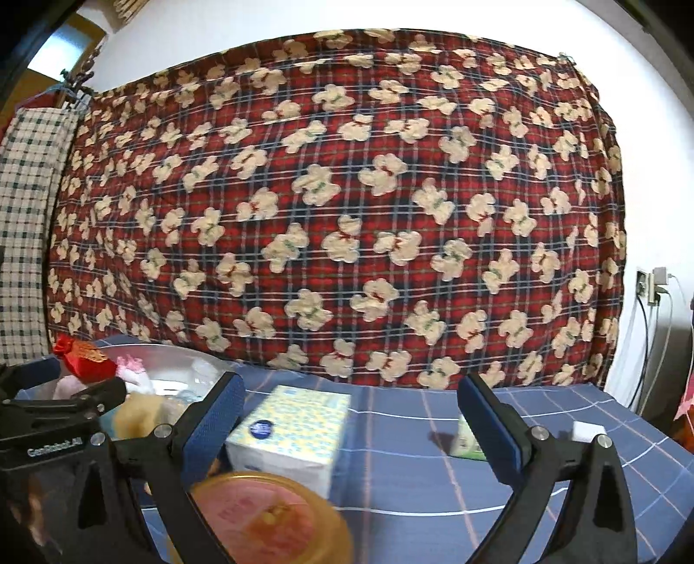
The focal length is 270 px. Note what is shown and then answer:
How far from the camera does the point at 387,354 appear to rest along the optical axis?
1.507 feet

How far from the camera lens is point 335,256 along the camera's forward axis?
425 millimetres

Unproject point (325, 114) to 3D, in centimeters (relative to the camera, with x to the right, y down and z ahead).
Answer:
(-4.6, -34.5, 41.2)

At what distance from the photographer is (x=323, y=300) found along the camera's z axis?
0.438 meters

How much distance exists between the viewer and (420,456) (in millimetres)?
260

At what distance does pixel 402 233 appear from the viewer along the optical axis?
421mm

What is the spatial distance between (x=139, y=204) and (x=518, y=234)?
78.7cm

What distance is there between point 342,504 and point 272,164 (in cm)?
48.5

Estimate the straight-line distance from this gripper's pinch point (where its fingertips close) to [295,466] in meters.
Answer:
0.121

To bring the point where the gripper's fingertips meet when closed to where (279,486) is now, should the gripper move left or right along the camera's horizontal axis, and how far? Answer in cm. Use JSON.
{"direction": "left", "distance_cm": 4.9}

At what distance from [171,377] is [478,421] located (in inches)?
16.40

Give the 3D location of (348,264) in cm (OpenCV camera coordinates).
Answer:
(-0.2, -5.5, 42.7)

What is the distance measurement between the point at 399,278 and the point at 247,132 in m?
0.407

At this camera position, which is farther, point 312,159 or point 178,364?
point 312,159

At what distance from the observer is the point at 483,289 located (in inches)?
17.13

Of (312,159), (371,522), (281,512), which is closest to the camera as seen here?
(281,512)

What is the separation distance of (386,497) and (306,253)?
35.9cm

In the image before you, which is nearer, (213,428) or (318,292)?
(213,428)

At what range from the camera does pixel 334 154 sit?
399mm

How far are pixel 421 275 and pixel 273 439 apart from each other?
335mm

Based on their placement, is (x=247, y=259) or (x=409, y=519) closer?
(x=409, y=519)

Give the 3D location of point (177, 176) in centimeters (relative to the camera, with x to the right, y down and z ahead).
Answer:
(-34.8, -24.7, 41.4)

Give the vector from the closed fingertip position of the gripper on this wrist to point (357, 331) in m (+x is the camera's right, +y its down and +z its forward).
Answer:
(0.011, 0.018, 0.319)

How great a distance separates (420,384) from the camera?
464mm

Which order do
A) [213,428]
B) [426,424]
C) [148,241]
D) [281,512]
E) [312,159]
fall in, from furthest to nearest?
[148,241]
[312,159]
[426,424]
[281,512]
[213,428]

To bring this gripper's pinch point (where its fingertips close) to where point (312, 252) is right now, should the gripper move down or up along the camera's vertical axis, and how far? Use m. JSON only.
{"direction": "up", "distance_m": 0.111}

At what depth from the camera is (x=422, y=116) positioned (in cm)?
38.3
